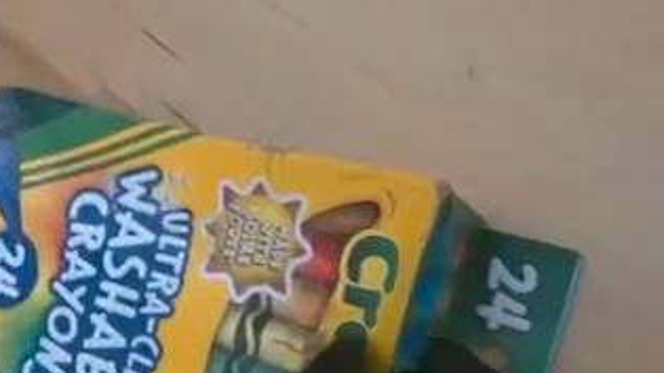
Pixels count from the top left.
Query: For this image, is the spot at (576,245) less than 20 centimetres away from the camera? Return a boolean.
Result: true
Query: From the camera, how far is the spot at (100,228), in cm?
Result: 12.2
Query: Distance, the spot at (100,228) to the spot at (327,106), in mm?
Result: 52
